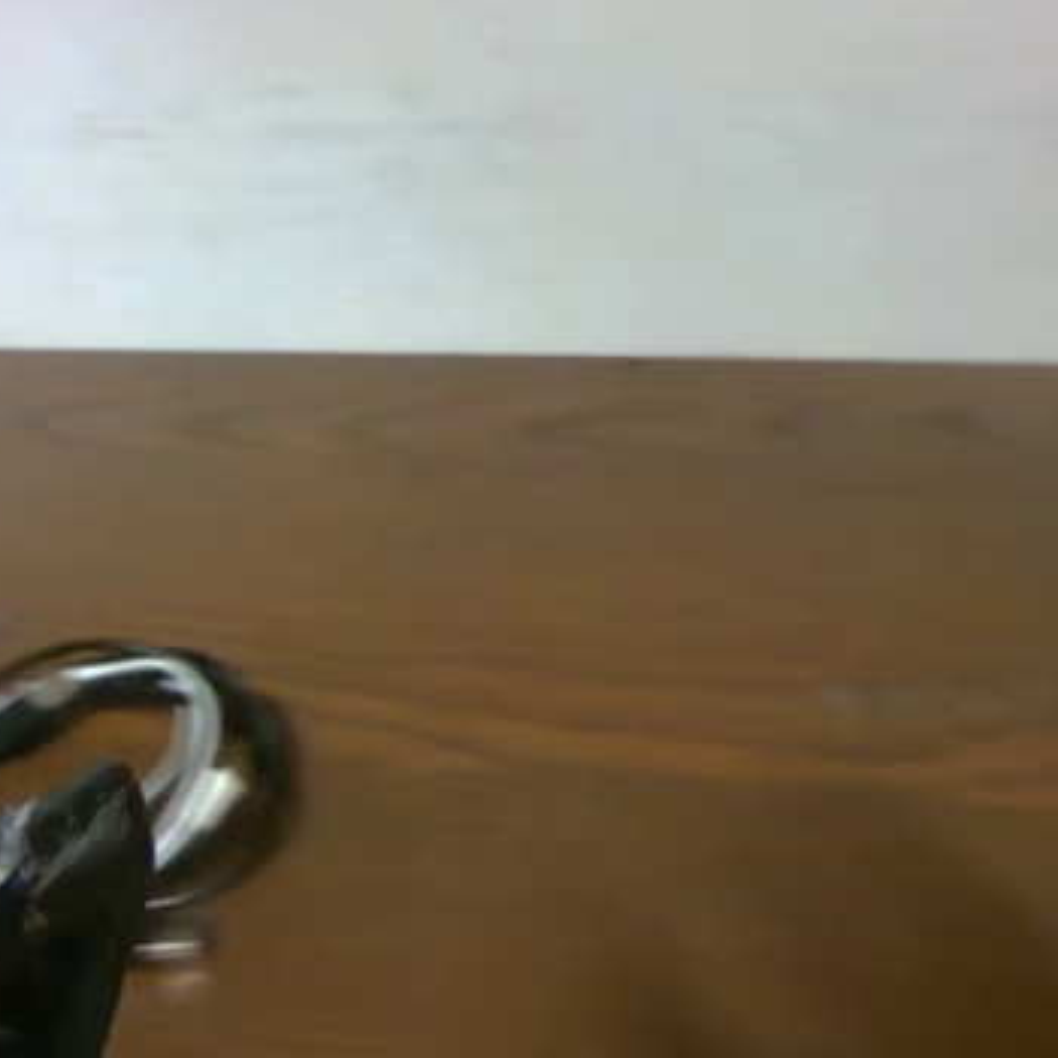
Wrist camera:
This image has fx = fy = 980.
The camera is 0.247 m above the table.
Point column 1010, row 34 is 0.181 m above the table.
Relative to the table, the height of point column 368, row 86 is 0.163 m.
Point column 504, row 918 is 0.000 m above the table.
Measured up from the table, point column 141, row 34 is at 0.196 m.
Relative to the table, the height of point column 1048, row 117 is 0.140 m.
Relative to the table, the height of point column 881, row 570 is 0.000 m.
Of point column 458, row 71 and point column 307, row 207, point column 458, row 71 is higher.
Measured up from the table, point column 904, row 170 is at 0.113 m.
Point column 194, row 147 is 0.133 m above the table.
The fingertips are 0.168 m off the table.
